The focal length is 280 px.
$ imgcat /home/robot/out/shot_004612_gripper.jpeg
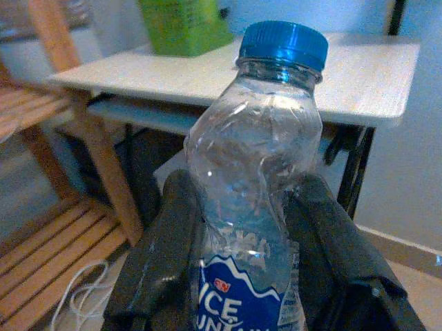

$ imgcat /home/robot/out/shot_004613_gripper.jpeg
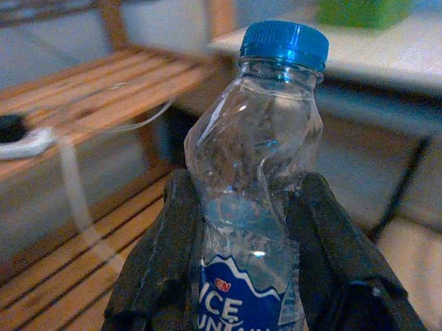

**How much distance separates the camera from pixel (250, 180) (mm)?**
82mm.

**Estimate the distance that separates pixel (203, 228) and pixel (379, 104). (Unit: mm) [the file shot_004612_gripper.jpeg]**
317mm.

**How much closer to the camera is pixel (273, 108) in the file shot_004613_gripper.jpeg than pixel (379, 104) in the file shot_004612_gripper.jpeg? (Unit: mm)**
241mm.

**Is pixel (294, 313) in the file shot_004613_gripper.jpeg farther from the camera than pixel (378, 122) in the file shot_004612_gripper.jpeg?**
No.

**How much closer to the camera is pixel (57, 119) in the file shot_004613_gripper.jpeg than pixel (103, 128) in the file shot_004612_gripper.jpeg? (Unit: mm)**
218mm.

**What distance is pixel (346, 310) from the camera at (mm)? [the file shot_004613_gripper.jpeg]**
63mm.

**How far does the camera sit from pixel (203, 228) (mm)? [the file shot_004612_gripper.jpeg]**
83mm.

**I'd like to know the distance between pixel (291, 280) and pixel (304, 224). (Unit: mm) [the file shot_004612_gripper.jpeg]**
20mm.

